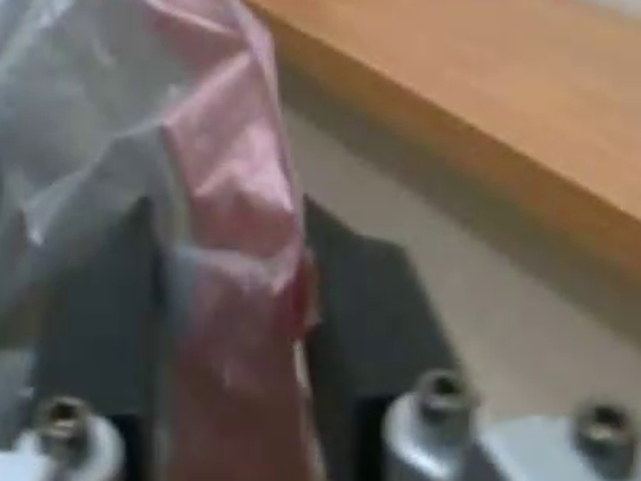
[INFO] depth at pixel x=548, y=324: 0.28 meters.
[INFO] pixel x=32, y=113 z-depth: 0.15 meters.
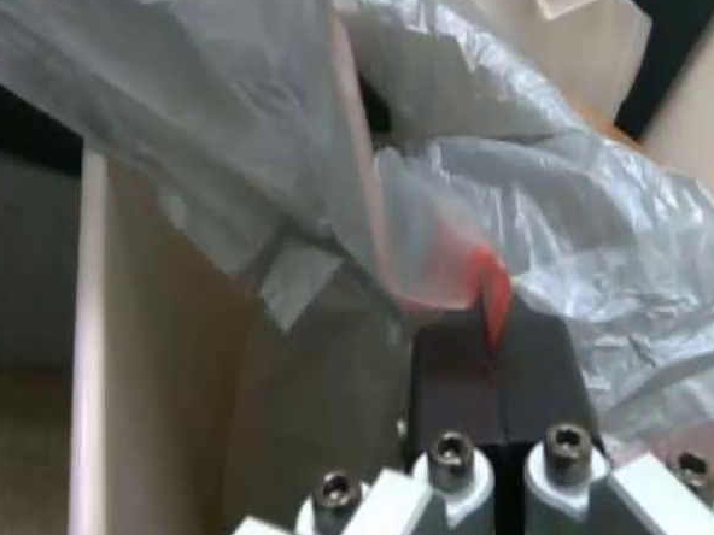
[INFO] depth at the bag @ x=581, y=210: 0.15 meters.
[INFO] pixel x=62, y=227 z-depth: 0.56 meters.
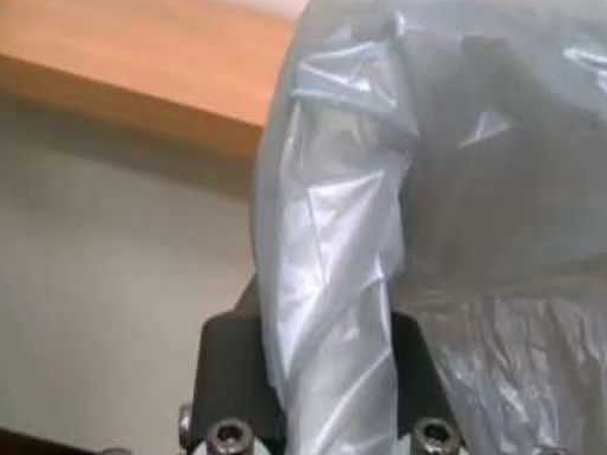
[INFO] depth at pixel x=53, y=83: 0.25 meters.
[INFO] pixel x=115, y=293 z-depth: 0.29 meters.
